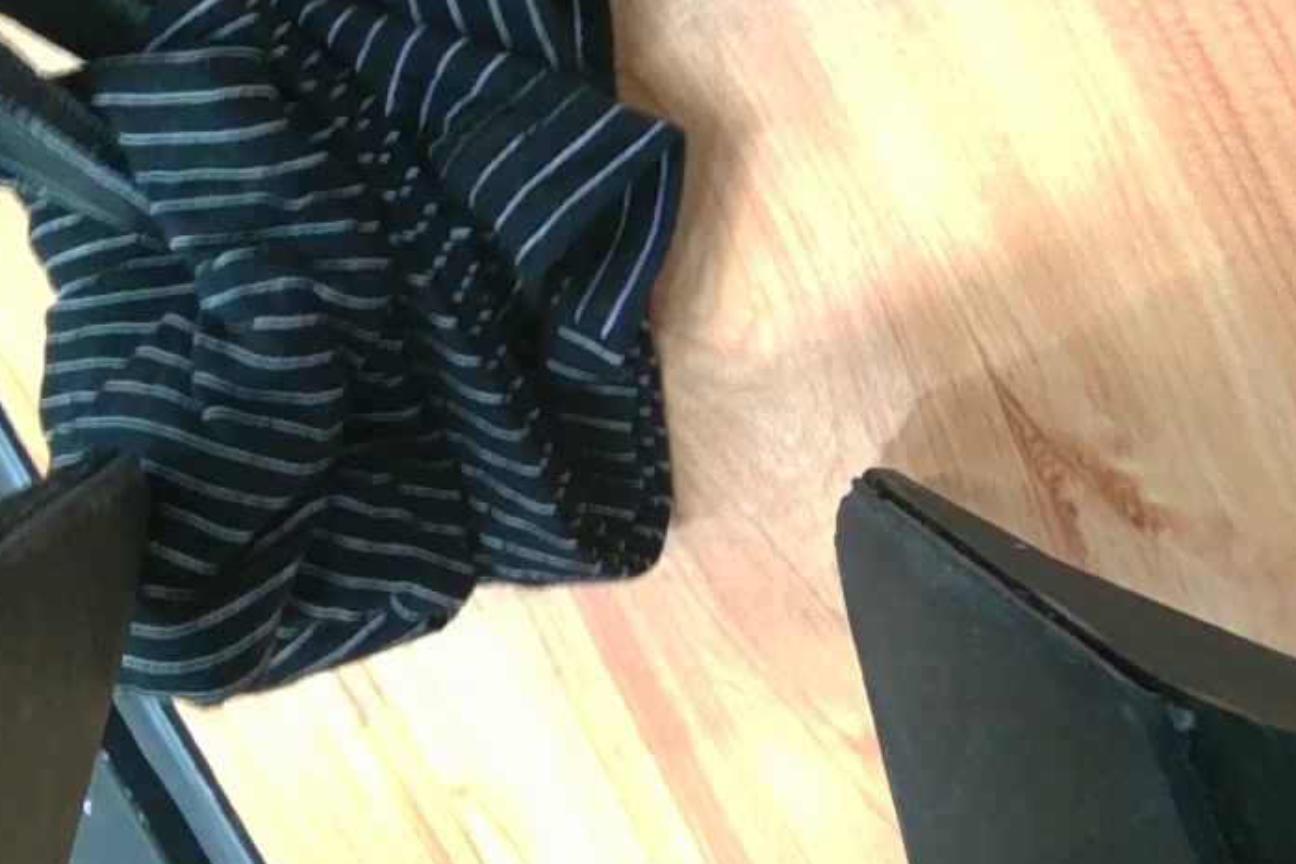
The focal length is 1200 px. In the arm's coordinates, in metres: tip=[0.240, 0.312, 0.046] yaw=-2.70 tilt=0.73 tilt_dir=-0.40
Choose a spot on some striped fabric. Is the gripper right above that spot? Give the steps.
Striped fabric: pixel (362, 347)
Spot straight below the gripper: (531, 453)
Error right in the picture ~ -0.018 m
Error up in the picture ~ 0.015 m
Picture right, in the arm's axes = (cos(yaw), sin(yaw)) = (cos(-2.70), sin(-2.70)) = (-0.904, -0.427)
Picture up, in the arm's axes = (-sin(yaw), cos(yaw)) = (0.427, -0.904)
Move = error right * picture right + error up * picture up = -0.018 * (-0.904, -0.427) + 0.015 * (0.427, -0.904) = (0.023, -0.006) m
New position = tip + move = (0.240, 0.312) + (0.023, -0.006) = (0.263, 0.306) m
Distance to move = sqrt(0.023**2 + (-0.006)**2) = 0.024 m
Lined up (within 0.02 m)? 0.024 >= 0.02, so no
